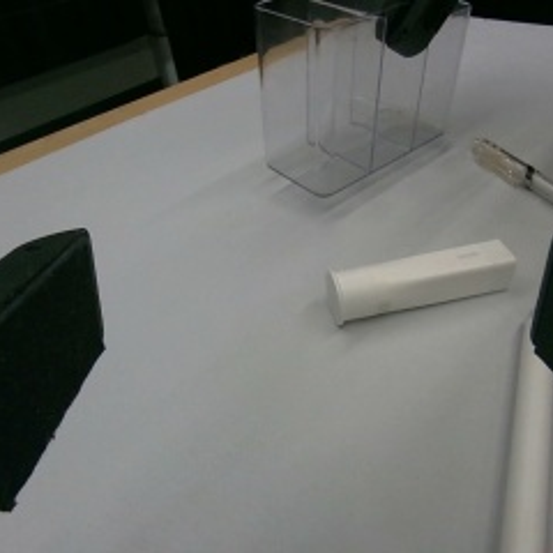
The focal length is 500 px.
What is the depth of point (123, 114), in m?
0.557
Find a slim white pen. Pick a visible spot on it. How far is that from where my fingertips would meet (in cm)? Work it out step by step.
Where the fingertips would meet: at (325, 285), depth ≈ 11.2 cm
Slim white pen: at (531, 445), depth ≈ 17.7 cm
Forward = object depth − fingertip depth = 17.7 − 11.2 = 6.5 cm
Right of the fingertips ≈ 7.9 cm
Down from the fingertips ≈ 5.8 cm
Straight-line distance = √(forward² + right² + down²) = √(6.5² + 7.9² + 5.8²) = 11.8 cm
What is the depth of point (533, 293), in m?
0.247
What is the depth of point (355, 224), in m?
0.310
